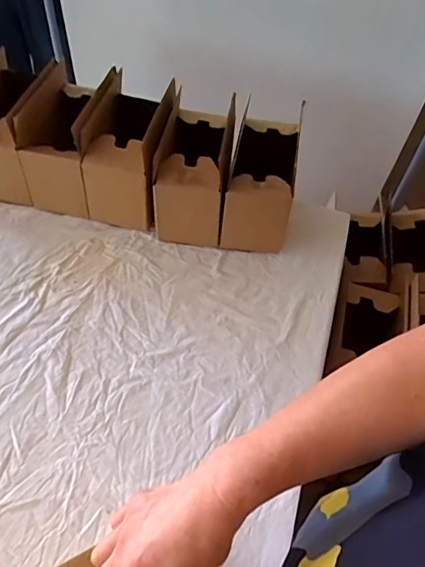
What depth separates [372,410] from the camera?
13.27 inches

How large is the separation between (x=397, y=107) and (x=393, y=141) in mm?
109

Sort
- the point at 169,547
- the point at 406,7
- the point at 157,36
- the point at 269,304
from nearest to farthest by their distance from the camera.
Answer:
1. the point at 169,547
2. the point at 406,7
3. the point at 269,304
4. the point at 157,36

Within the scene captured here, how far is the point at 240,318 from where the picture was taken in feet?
2.568

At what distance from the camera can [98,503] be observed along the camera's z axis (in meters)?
0.594

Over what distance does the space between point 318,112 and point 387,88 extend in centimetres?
15.2

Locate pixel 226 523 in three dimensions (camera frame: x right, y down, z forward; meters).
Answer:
(0.010, 0.164, 0.330)

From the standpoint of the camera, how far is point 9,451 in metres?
0.626

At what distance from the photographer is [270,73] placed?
3.387 feet

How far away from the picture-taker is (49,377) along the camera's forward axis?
2.279 ft

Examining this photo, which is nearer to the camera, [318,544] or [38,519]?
[318,544]

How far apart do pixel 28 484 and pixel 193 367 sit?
0.874 ft

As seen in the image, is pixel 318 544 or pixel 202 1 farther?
pixel 202 1

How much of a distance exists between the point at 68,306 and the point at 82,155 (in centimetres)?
24.0

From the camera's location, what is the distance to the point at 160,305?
0.788m

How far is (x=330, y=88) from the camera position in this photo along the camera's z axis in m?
0.963

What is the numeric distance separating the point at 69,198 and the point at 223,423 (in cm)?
47.5

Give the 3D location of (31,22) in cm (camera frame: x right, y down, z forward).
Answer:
(-52.6, -76.0, 143.3)

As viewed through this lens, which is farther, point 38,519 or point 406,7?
point 406,7

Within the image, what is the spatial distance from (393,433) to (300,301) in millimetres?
467

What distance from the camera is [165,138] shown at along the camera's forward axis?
0.776 meters

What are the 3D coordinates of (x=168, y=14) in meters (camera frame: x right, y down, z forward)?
(-0.101, -0.613, 1.129)

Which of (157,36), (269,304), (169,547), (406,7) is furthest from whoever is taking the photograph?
(157,36)
